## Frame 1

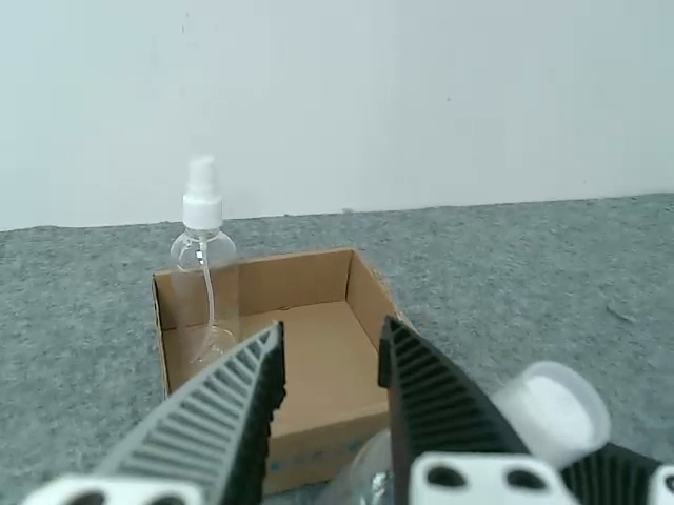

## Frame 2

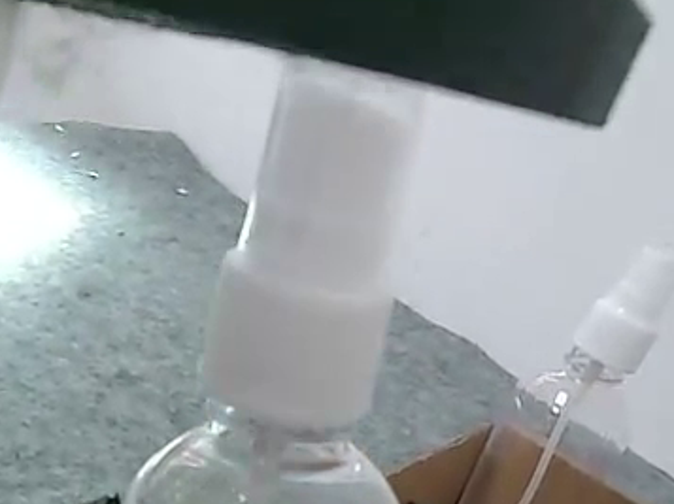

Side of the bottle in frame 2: right.
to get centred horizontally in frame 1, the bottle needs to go right.
